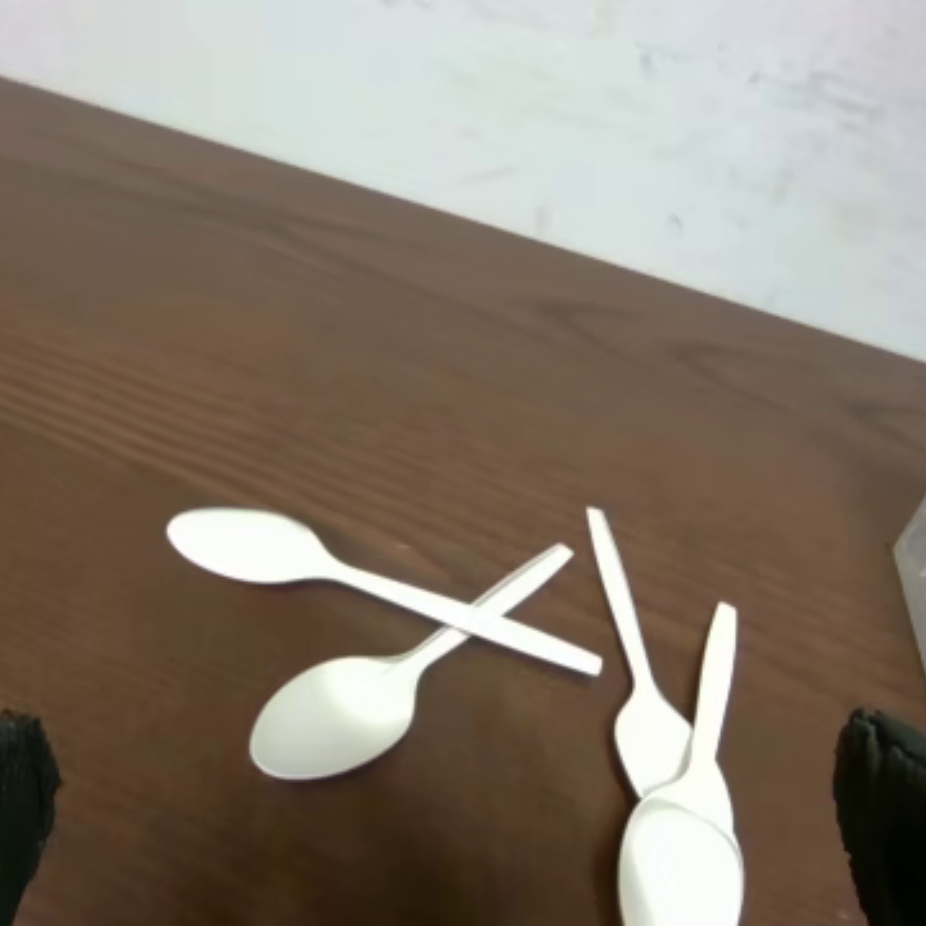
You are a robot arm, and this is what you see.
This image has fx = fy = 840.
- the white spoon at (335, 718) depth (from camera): 0.258 m
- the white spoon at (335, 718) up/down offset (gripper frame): 0.111 m down
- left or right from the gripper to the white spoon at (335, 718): left
